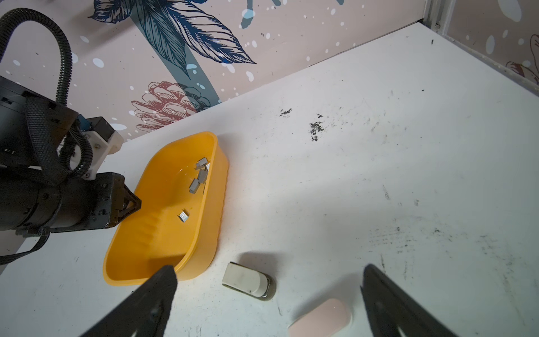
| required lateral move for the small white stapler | left |
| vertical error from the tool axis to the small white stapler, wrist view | 12 cm down |
